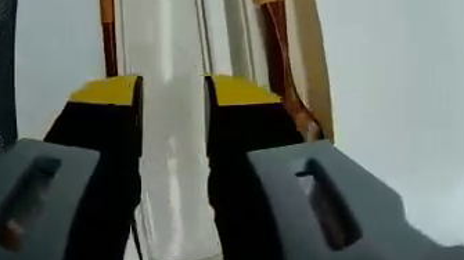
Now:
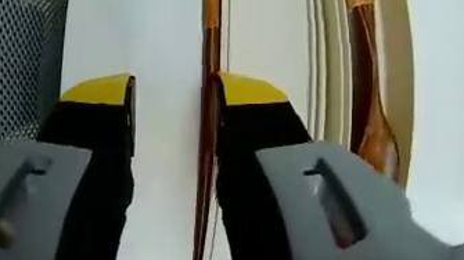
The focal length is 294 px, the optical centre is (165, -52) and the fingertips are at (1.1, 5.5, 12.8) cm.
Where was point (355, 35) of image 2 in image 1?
[263, 27]
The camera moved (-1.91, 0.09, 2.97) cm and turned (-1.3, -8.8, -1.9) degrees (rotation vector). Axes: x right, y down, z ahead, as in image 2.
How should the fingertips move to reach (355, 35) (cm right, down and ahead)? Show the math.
Same point in image 1: (263, 27)
Lens distortion: too large to triangulate
Estimated depth ≈ 13.4 cm
Right of the camera ≈ 10.6 cm
Down from the camera ≈ 4.9 cm
From the fingertips = (right, down, depth) - fingertips = (10.6, 4.9, 13.4) - (1.1, 5.5, 12.8) = (9.5, -0.6, 0.6) cm
Between the fingers? no
